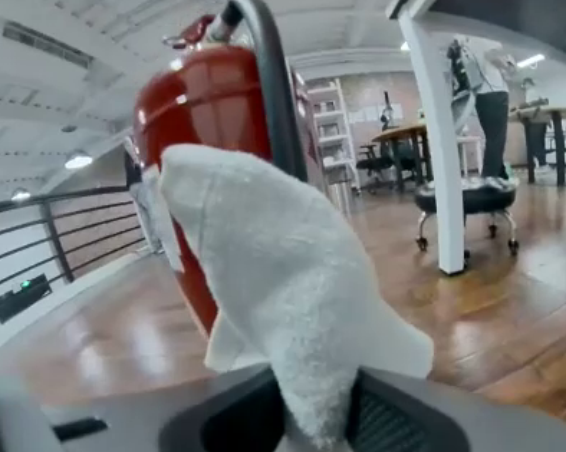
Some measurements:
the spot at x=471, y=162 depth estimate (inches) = 144
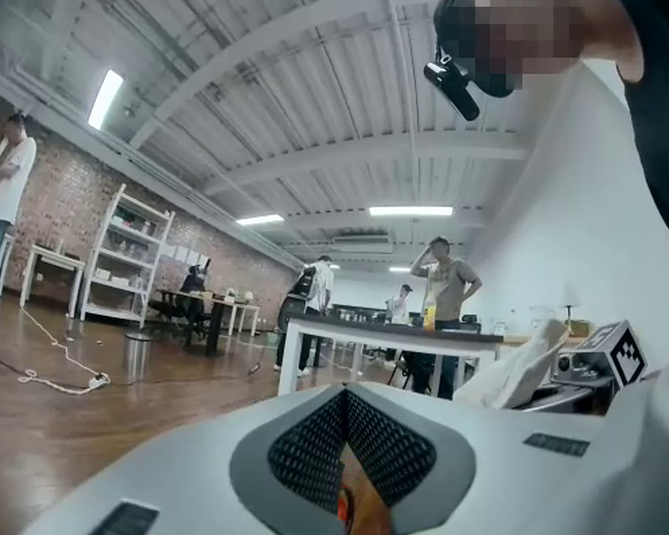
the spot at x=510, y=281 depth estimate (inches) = 91
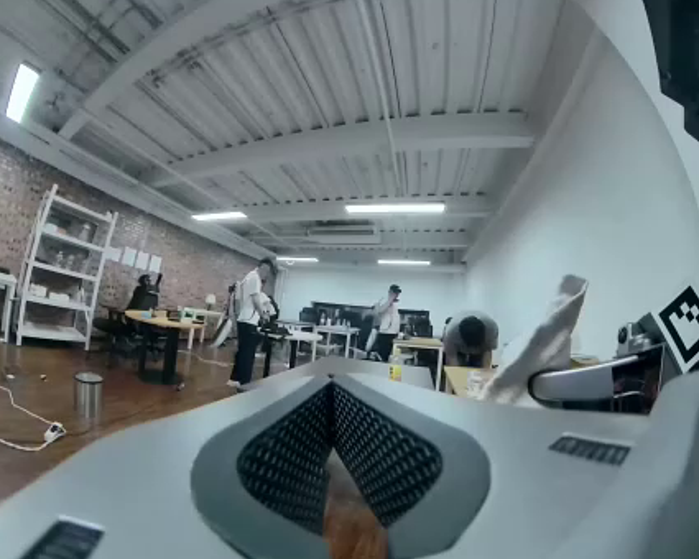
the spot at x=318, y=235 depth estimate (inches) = 196
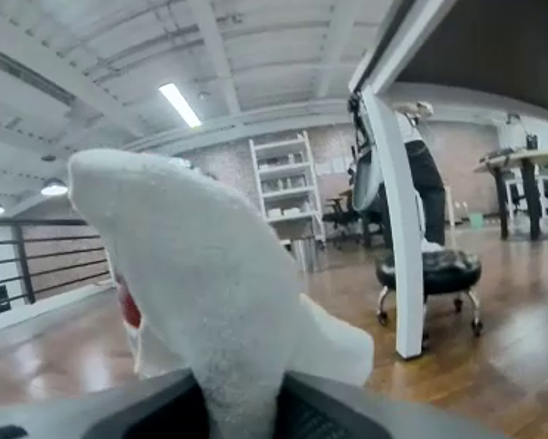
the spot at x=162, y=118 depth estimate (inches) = 151
